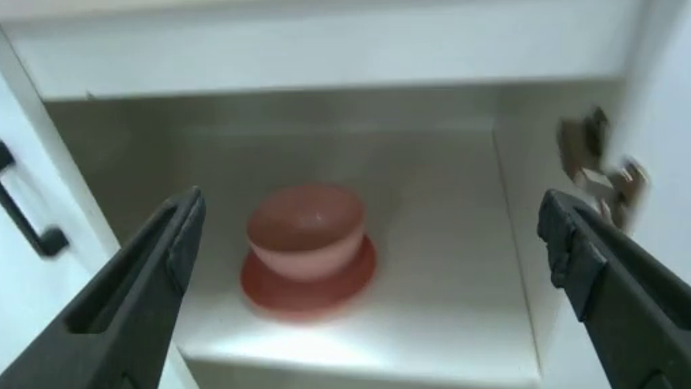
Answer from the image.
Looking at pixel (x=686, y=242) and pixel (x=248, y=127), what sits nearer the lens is pixel (x=686, y=242).
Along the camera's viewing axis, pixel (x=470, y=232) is 55 cm out.
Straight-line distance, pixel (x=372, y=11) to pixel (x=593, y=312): 18 cm.
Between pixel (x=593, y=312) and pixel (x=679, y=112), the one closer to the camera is pixel (x=593, y=312).
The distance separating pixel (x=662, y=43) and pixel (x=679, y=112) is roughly 3 cm.
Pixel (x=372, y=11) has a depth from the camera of 23 cm.
